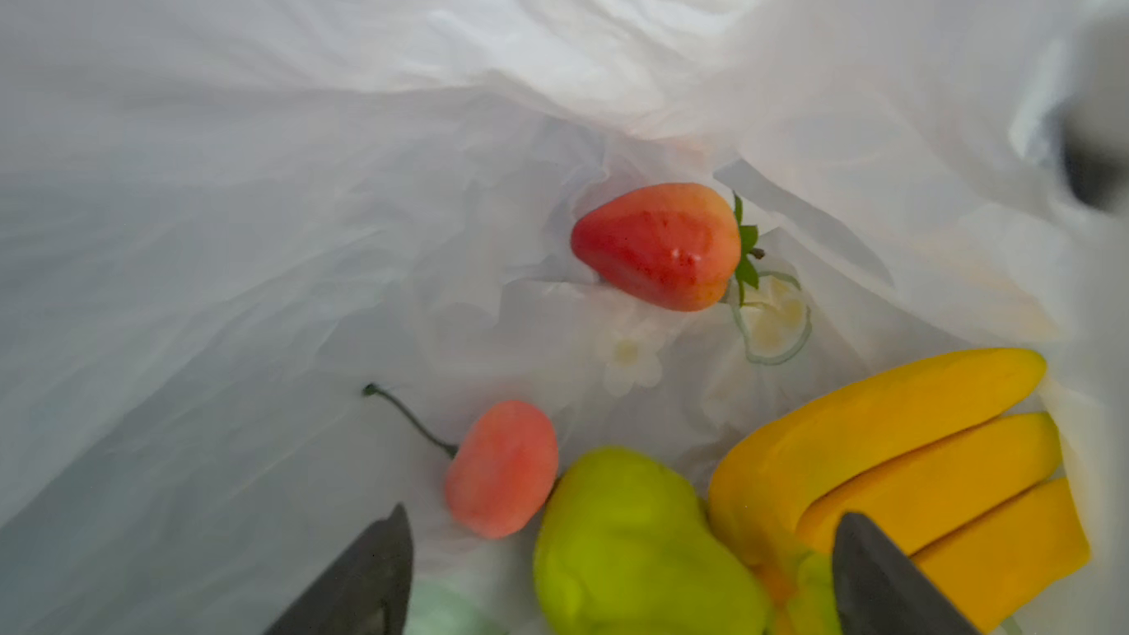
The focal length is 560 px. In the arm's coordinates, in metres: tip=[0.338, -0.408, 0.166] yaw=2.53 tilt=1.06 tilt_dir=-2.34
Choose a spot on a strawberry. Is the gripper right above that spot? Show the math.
Strawberry: at (654, 245)
Where the gripper would land: (501, 593)
Gap right in the picture ≈ 0.047 m
Gap up in the picture ≈ 0.117 m
Picture right, in the arm's axes = (cos(yaw), sin(yaw)) = (cos(2.53), sin(2.53)) = (-0.819, 0.574)
Picture up, in the arm's axes = (-sin(yaw), cos(yaw)) = (-0.574, -0.819)
Move = gap right × picture right + gap up × picture up = 0.047 × (-0.819, 0.574) + 0.117 × (-0.574, -0.819) = (-0.106, -0.069) m
Target = tip + move = (0.338, -0.408) + (-0.106, -0.069) = (0.232, -0.477) m
Distance to move = √((-0.106)² + (-0.069)²) = 0.126 m
Lined up (within 0.02 m)? 0.126 ≥ 0.02, so no
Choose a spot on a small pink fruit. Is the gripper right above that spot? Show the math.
Small pink fruit: at (501, 468)
Where the gripper would land: (501, 593)
Gap right in the picture ≈ -0.007 m
Gap up in the picture ≈ 0.034 m
Picture right, in the arm's axes = (cos(yaw), sin(yaw)) = (cos(2.53), sin(2.53)) = (-0.819, 0.574)
Picture up, in the arm's axes = (-sin(yaw), cos(yaw)) = (-0.574, -0.819)
Move = gap right × picture right + gap up × picture up = -0.007 × (-0.819, 0.574) + 0.034 × (-0.574, -0.819) = (-0.014, -0.032) m
Target = tip + move = (0.338, -0.408) + (-0.014, -0.032) = (0.324, -0.440) m
Distance to move = √((-0.014)² + (-0.032)²) = 0.035 m
Lined up (within 0.02 m)? 0.035 ≥ 0.02, so no
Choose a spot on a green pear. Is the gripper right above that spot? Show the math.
Green pear: at (637, 562)
Where the gripper would land: (501, 593)
Gap right in the picture ≈ 0.037 m
Gap up in the picture ≈ 0.006 m
Picture right, in the arm's axes = (cos(yaw), sin(yaw)) = (cos(2.53), sin(2.53)) = (-0.819, 0.574)
Picture up, in the arm's axes = (-sin(yaw), cos(yaw)) = (-0.574, -0.819)
Move = gap right × picture right + gap up × picture up = 0.037 × (-0.819, 0.574) + 0.006 × (-0.574, -0.819) = (-0.034, 0.016) m
Target = tip + move = (0.338, -0.408) + (-0.034, 0.016) = (0.304, -0.392) m
Distance to move = √((-0.034)² + 0.016²) = 0.038 m
Lined up (within 0.02 m)? 0.038 ≥ 0.02, so no
